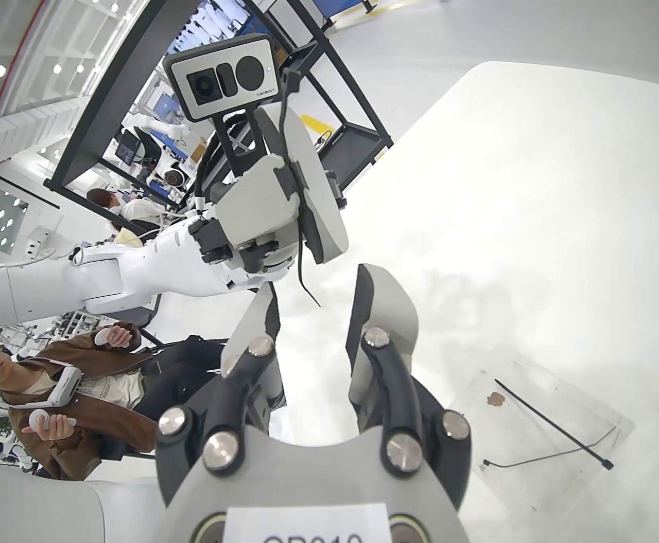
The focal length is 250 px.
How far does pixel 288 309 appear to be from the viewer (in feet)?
1.49

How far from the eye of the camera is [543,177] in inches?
10.27

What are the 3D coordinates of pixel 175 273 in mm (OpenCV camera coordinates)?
(-192, 4, 311)

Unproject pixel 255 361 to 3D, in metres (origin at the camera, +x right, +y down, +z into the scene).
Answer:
(-0.021, 0.028, 0.075)

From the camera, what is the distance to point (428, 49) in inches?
64.14

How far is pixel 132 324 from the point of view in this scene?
3.396 feet

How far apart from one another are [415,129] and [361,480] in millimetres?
518

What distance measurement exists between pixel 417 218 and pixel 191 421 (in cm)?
35.1

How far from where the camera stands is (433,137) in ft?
1.31

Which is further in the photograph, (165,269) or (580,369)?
(165,269)

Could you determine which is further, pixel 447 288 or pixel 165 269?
pixel 165 269

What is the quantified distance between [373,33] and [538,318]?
3.46m

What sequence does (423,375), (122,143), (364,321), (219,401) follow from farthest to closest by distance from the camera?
(122,143) > (423,375) > (364,321) > (219,401)

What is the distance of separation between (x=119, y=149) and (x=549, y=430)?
8.494ft

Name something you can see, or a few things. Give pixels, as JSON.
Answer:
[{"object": "clear plastic sheet", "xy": [561, 376]}]

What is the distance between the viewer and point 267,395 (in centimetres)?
7.6

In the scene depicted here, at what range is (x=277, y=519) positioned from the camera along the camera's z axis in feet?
0.16

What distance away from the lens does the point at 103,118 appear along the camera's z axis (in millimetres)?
598
